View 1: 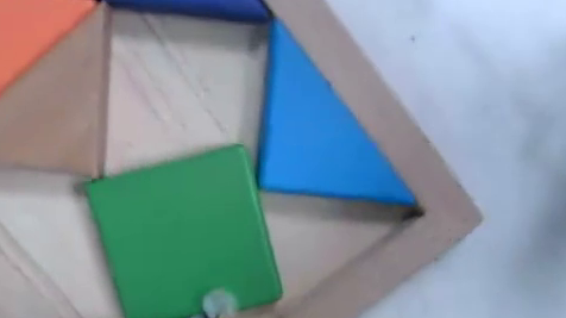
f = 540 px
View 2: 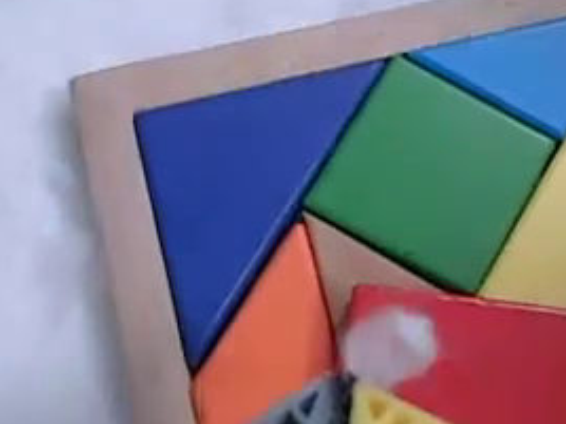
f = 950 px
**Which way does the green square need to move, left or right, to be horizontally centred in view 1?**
right

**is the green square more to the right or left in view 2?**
right

